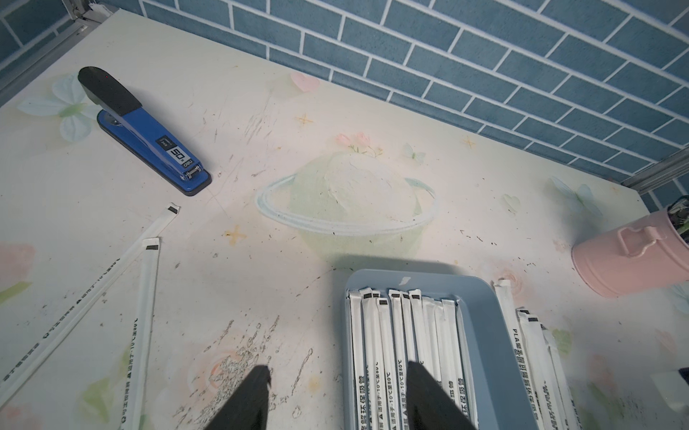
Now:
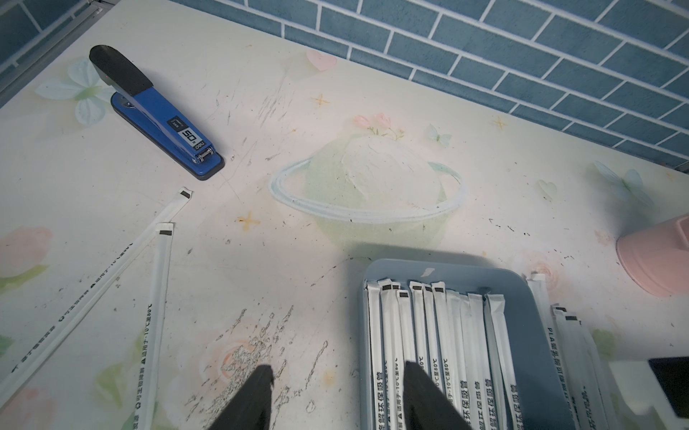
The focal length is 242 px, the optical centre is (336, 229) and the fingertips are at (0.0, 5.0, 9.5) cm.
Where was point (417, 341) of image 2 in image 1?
[396, 345]
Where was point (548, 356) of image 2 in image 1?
[512, 355]
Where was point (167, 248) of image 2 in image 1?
[154, 263]
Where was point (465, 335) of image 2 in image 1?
[439, 339]
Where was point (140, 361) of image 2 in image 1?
[126, 375]
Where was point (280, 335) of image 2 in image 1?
[267, 345]
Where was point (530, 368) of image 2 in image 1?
[496, 366]
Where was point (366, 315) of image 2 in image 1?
[348, 323]
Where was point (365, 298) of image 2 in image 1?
[347, 307]
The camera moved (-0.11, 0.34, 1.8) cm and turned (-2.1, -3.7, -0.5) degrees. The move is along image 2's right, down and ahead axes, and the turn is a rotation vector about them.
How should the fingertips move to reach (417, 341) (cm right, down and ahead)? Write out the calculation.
In image 1: (396, 345)
Lens distortion: small
With the camera's turn undone = (396, 345) rotated by (2.1, 3.7, 0.5) degrees = (411, 337)
Disparity in x = 411 - 417 = -6 px, too small to triangulate
Estimated depth ≈ 24.0 cm
Right of the camera ≈ 8.1 cm
Down from the camera ≈ 10.4 cm
From the fingertips = (right, down, depth) - fingertips = (8.1, 10.4, 24.0) - (0.0, 5.0, 9.5) = (8.1, 5.4, 14.5) cm
Between the fingers? no
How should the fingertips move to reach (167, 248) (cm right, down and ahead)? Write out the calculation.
In image 1: (154, 263)
Lens distortion: small
With the camera's turn undone = (154, 263) rotated by (2.1, 3.7, 0.5) degrees = (178, 251)
Disparity in x = 178 - 167 = 11 px
Pixels from centre = 178 - 336 = -158 px
Depth = (focal length × move right - pixels from centre × move ahead) / disparity = (242 × (-0.11) - (-158) × 1.8) / 11 = (-26.62 - (-284.4)) / 11 = 257.78 / 11 = 23.4 cm
Right of the camera = (x - centre x) × depth / focal length = (167 - 336) × 23.4 / 242 = -16.3 cm
Down from the camera = (y - centre y) × depth / focal length = (248 - 229) × 23.4 / 242 = 1.8 cm
From the fingertips = (right, down, depth) - fingertips = (-16.3, 1.8, 23.4) - (0.0, 5.0, 9.5) = (-16.3, -3.2, 13.9) cm
Between the fingers? no
